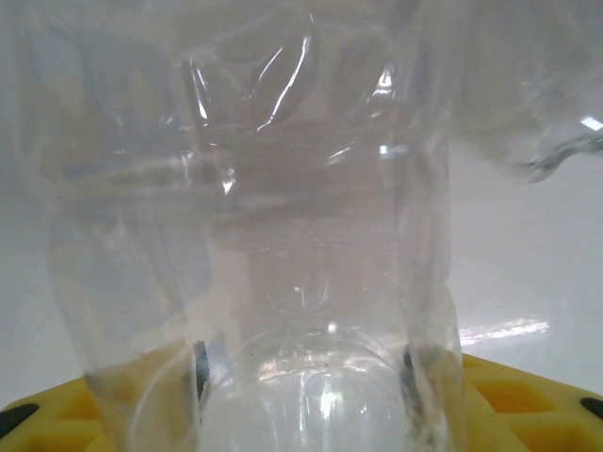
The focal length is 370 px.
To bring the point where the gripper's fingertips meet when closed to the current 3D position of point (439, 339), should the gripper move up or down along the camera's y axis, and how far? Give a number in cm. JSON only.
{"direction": "down", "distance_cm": 2.4}

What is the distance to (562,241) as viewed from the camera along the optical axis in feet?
0.614

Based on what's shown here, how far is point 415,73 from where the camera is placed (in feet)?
0.605

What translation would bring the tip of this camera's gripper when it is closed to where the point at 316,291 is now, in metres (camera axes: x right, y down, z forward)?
(0.006, -0.001, 0.096)

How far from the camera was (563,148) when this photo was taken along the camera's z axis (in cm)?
18.3

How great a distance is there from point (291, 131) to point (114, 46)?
0.102m

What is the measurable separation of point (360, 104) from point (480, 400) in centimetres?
15.0

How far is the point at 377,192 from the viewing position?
186 mm

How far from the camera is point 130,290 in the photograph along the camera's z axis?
0.196 meters

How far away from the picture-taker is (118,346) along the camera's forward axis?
195 mm

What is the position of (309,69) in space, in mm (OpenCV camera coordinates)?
(4, -77, 183)

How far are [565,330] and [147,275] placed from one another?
22.1 cm

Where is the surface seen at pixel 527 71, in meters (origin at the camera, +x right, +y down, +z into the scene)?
(0.113, -0.078, 0.184)

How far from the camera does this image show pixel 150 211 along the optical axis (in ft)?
0.622

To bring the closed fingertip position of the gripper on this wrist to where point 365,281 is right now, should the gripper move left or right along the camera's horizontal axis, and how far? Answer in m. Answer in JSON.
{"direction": "right", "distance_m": 0.030}

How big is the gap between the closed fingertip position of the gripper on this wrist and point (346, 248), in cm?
9.9

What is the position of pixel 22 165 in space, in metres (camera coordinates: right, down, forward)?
(-0.145, -0.031, 0.190)

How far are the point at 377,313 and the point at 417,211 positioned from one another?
5.6cm

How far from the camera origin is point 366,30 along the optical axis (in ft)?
0.601

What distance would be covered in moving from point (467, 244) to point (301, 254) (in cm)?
8.4

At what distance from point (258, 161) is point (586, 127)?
6.43 inches

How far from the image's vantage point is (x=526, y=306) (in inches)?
7.50
